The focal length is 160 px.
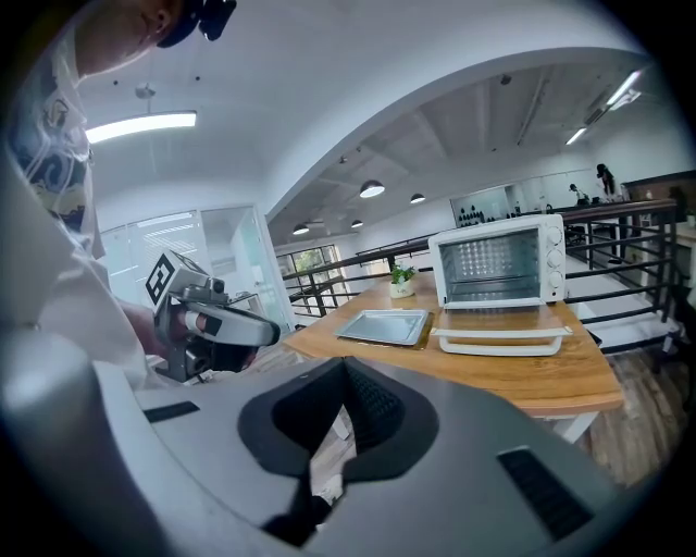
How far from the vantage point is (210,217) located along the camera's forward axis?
2270 millimetres

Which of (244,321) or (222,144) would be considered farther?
(222,144)

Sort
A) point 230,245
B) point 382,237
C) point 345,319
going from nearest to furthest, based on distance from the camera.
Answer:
point 345,319 < point 230,245 < point 382,237

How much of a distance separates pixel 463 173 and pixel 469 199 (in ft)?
3.026

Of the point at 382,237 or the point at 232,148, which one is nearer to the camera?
the point at 232,148

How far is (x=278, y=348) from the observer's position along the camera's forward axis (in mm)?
2383

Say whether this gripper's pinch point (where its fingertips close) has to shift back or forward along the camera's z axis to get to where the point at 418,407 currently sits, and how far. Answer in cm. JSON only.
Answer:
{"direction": "back", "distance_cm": 5.8}

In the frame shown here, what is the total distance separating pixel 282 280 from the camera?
2.964 meters

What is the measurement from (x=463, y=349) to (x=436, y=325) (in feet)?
0.538

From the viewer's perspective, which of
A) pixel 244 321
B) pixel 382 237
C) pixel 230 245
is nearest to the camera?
pixel 244 321

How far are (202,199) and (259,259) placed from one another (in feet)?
4.789

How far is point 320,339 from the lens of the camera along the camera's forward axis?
629 millimetres

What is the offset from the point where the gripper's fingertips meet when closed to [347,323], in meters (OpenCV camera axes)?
(0.009, 0.156, 0.577)

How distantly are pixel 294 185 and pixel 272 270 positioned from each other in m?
1.525

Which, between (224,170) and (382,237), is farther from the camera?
(382,237)

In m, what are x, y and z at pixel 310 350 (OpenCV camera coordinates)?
(-0.135, 0.281, 0.566)

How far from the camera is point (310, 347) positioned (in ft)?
1.929

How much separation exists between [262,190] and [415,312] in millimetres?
3367

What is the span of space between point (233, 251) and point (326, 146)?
276.3 centimetres

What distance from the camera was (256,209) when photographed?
2.675 meters

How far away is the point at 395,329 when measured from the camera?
0.552 meters

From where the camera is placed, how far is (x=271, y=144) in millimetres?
2272

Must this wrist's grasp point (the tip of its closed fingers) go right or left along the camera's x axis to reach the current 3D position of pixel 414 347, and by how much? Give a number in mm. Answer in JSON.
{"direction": "right", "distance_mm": 200}

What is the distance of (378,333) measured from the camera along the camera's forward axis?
1.822ft

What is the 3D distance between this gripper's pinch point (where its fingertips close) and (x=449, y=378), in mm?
336

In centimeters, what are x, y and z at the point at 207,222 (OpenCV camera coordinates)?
(-251.7, -94.5, 234.8)

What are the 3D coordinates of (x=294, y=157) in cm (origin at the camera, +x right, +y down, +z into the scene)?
(-76.3, -170.3, 201.1)
